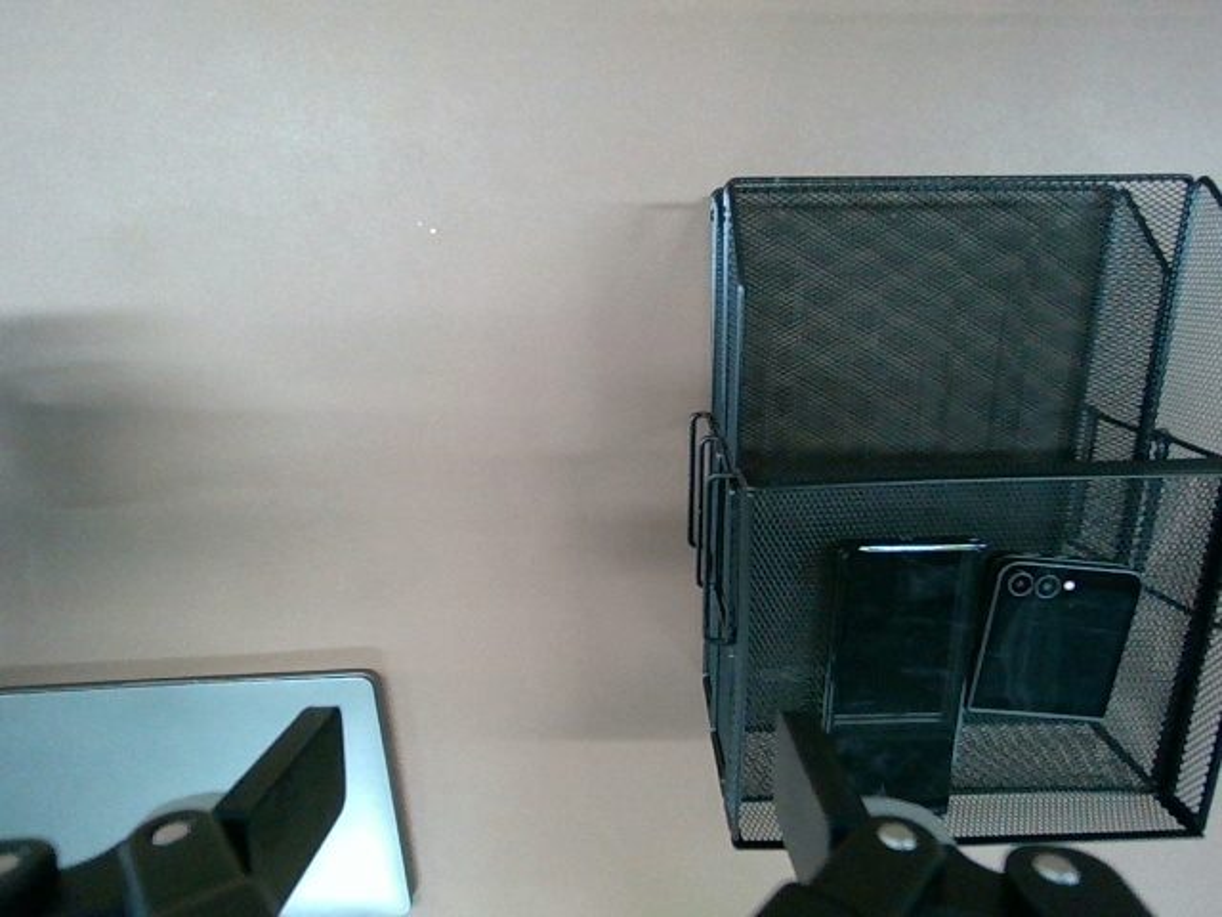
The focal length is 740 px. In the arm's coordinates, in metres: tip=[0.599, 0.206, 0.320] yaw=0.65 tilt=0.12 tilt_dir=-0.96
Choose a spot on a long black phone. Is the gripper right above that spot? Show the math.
Long black phone: at (904, 642)
Going straight down, the gripper lands at: (595, 436)
Gap right in the image: about 0.155 m
Gap up in the image: about -0.077 m
Image right, in the arm's axes = (cos(yaw), sin(yaw)) = (cos(0.65), sin(0.65)) = (0.796, 0.605)
Image up, in the arm's axes = (-sin(yaw), cos(yaw)) = (-0.605, 0.796)
Move = gap right * image right + gap up * image up = 0.155 * (0.796, 0.605) + (-0.077) * (-0.605, 0.796) = (0.170, 0.032) m
New position = tip + move = (0.599, 0.206) + (0.170, 0.032) = (0.769, 0.238) m
Length of the move = sqrt(0.170^2 + 0.032^2) = 0.173 m
Lined up (within 0.02 m)? 0.173 >= 0.02, so no
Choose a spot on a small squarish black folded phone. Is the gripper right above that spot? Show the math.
Small squarish black folded phone: at (1056, 642)
Going straight down, the gripper lands at: (595, 436)
Gap right in the image: about 0.229 m
Gap up in the image: about -0.077 m
Image right, in the arm's axes = (cos(yaw), sin(yaw)) = (cos(0.65), sin(0.65)) = (0.796, 0.605)
Image up, in the arm's axes = (-sin(yaw), cos(yaw)) = (-0.605, 0.796)
Move = gap right * image right + gap up * image up = 0.229 * (0.796, 0.605) + (-0.077) * (-0.605, 0.796) = (0.229, 0.077) m
New position = tip + move = (0.599, 0.206) + (0.229, 0.077) = (0.828, 0.283) m
Length of the move = sqrt(0.229^2 + 0.077^2) = 0.242 m
Lined up (within 0.02 m)? 0.242 >= 0.02, so no
